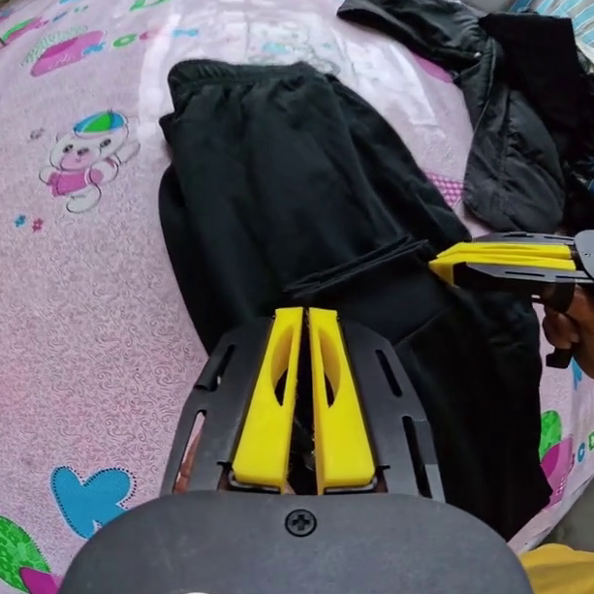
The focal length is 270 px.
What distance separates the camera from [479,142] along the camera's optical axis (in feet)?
0.995

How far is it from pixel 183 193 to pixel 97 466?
0.713 ft

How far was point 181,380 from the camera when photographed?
0.180 metres

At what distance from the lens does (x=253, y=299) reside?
174 mm

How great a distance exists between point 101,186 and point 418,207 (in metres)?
0.292

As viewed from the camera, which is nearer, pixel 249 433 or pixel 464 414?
pixel 249 433

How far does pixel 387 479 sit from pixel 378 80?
44.5 cm

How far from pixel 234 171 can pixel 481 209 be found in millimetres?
280

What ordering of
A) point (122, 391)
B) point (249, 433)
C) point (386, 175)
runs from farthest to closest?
point (386, 175) > point (122, 391) > point (249, 433)

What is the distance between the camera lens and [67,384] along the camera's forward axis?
0.515 ft

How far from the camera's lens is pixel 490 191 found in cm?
28.3

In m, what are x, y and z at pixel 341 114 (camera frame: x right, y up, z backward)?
(0.041, 0.167, -0.216)

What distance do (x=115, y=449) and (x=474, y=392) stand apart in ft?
0.996

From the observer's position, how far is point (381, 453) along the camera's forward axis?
63mm

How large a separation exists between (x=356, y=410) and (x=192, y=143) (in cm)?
20.2

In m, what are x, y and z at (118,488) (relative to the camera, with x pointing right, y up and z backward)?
(-0.138, -0.145, -0.148)

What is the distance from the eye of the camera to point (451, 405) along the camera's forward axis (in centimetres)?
19.7

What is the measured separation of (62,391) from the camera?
0.507 ft

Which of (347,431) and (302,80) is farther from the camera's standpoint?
(302,80)

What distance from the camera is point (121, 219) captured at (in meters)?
0.192

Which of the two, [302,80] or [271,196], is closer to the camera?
[271,196]

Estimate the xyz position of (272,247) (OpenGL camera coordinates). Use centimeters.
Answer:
(-1.6, 3.4, -18.1)

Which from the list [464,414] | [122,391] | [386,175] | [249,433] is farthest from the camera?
[386,175]
